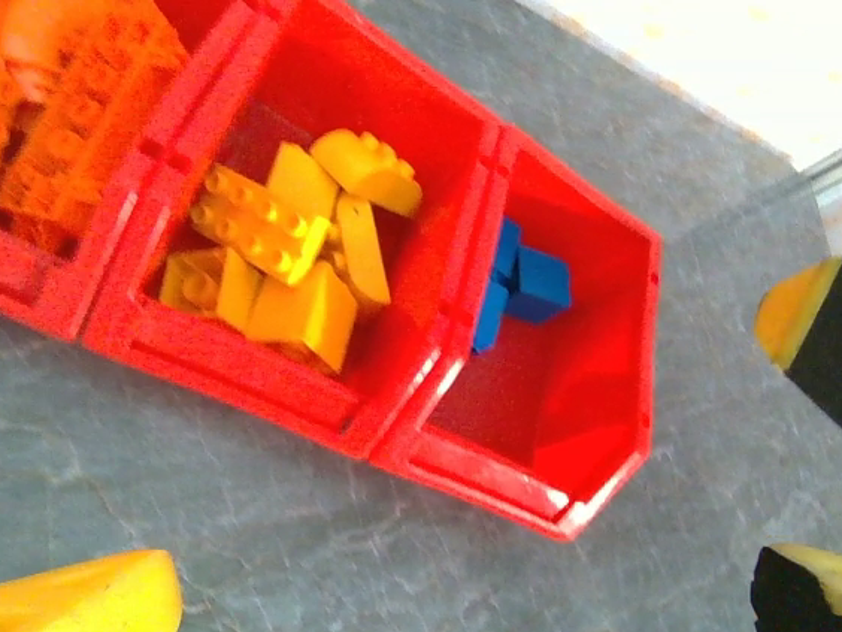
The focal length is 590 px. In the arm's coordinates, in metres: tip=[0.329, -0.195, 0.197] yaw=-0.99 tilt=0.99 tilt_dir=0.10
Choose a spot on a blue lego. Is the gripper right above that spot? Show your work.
Blue lego: at (542, 277)
Going straight down, the gripper lands at: (204, 590)
Offset right in the picture ≈ 0.156 m
Offset up in the picture ≈ 0.173 m
Picture right, in the arm's axes = (cos(yaw), sin(yaw)) = (cos(-0.99), sin(-0.99)) = (0.549, -0.836)
Picture up, in the arm's axes = (-sin(yaw), cos(yaw)) = (0.836, 0.549)
Move = offset right * picture right + offset up * picture up = 0.156 * (0.549, -0.836) + 0.173 * (0.836, 0.549) = (0.230, -0.035) m
Goal = tip + move = (0.329, -0.195) + (0.230, -0.035) = (0.559, -0.230) m
Length of the move = sqrt(0.230^2 + (-0.035)^2) = 0.233 m
Lined up (within 0.02 m)? 0.233 >= 0.02, so no
